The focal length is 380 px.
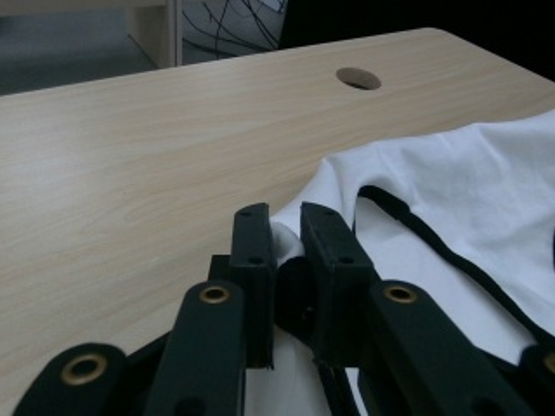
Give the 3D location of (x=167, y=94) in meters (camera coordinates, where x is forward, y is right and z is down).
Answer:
(0.329, -0.098, -0.101)

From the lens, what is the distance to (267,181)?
0.889 feet

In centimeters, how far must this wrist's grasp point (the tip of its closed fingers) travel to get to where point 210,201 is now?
14.1

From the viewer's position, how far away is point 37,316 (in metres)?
0.173

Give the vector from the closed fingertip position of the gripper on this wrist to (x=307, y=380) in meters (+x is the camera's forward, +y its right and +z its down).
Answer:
(0.044, 0.010, 0.065)

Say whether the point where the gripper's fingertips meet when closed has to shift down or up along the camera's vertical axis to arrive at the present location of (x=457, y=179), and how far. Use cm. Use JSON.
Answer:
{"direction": "up", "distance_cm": 2.5}

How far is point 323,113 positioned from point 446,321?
0.305m

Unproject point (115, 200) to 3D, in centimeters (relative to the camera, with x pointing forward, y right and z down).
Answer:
(23.3, -10.3, -0.5)

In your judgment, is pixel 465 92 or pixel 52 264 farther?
pixel 465 92

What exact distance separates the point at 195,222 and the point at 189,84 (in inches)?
6.85

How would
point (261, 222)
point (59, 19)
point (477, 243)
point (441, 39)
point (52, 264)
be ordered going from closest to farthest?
point (261, 222) → point (52, 264) → point (477, 243) → point (441, 39) → point (59, 19)

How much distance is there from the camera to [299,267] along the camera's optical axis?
95 millimetres

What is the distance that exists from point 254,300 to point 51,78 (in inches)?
71.44

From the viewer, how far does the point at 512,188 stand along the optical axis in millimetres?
253

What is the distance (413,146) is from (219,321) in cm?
19.9

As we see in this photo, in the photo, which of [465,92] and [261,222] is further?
[465,92]

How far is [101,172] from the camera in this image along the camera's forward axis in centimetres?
24.8

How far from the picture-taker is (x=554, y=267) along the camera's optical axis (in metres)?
0.243

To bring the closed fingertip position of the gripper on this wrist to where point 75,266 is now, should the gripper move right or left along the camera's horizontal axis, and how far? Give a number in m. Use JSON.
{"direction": "left", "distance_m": 0.111}

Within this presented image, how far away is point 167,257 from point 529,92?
1.543 ft

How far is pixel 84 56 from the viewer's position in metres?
1.709

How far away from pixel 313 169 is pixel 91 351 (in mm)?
242

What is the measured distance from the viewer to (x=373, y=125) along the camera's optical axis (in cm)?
34.9

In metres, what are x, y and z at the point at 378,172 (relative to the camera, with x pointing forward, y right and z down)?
(0.210, 0.055, -0.019)

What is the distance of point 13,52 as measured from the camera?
1.628 m

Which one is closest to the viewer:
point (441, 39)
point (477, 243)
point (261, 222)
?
point (261, 222)

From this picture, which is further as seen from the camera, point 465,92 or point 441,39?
point 441,39
